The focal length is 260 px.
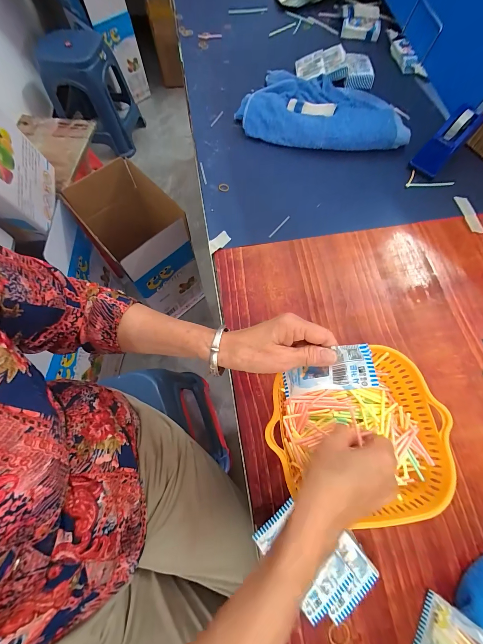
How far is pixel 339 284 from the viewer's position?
1.505 feet

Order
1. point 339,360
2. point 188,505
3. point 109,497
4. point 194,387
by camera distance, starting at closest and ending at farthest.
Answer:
point 339,360, point 109,497, point 188,505, point 194,387

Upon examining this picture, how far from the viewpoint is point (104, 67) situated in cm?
131.1

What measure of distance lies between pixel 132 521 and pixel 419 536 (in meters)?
0.37

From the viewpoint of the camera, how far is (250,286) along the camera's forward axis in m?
0.46

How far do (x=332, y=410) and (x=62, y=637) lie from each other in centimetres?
42.1

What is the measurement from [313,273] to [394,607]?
1.508 ft

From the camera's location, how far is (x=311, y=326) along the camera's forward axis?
10.51 inches

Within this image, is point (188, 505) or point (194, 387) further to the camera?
point (194, 387)

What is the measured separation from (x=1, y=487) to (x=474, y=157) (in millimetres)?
904

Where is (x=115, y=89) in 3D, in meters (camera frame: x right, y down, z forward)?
(-0.729, -1.347, 1.498)

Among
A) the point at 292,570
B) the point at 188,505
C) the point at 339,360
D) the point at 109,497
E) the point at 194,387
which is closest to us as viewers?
the point at 292,570

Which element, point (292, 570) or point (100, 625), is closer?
point (292, 570)

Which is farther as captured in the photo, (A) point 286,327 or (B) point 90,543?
(B) point 90,543

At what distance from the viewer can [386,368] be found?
363mm

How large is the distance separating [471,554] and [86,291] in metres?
0.58

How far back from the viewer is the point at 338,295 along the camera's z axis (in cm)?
45.1

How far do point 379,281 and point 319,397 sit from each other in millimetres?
251

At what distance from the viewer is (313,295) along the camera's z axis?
45.0 centimetres

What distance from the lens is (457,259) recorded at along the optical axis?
0.47 meters

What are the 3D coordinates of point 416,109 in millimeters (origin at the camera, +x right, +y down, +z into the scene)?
(443, -538, 655)

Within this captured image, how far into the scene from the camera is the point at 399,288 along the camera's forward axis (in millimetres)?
455

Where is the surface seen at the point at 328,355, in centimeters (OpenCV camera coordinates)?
(9.0, 3.4, 26.6)
